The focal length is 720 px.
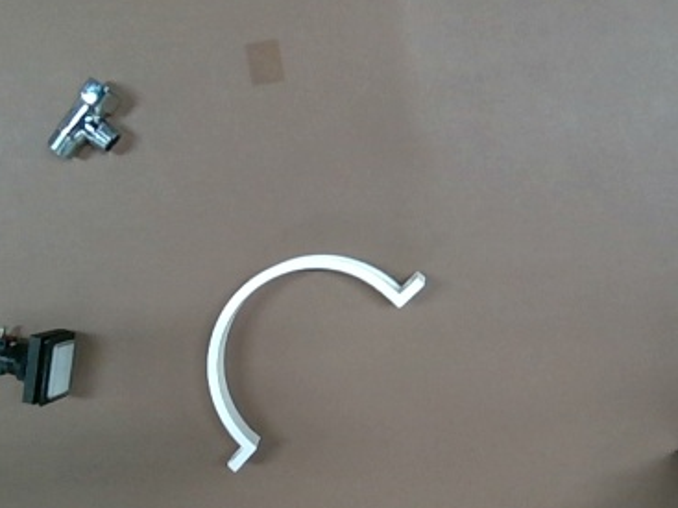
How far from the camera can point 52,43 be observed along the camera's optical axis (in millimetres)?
524

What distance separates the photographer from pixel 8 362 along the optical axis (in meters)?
0.526

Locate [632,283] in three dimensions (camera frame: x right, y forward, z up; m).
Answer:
(0.220, 0.520, -0.022)

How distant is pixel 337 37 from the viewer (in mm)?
516

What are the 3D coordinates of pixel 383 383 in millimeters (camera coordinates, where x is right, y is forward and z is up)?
(34, 534, -97)

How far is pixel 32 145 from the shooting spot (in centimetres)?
53.1

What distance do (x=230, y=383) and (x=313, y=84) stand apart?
0.748 ft

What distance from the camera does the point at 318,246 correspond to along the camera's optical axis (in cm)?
52.8

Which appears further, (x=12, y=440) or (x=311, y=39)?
(x=12, y=440)

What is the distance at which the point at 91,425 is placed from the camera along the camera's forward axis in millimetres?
546

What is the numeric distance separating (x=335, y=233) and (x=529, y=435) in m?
0.212

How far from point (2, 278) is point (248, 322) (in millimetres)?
182

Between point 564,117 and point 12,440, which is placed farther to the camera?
point 12,440

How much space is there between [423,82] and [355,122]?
0.057 meters

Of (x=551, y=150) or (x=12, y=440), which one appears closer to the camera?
(x=551, y=150)

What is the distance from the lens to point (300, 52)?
51.7 centimetres

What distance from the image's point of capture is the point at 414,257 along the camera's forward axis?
52.6 centimetres

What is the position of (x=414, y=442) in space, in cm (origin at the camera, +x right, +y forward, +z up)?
(5.8, 53.7, -14.3)

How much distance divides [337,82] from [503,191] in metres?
0.144

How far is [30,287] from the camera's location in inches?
21.23

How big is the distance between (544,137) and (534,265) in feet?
0.306
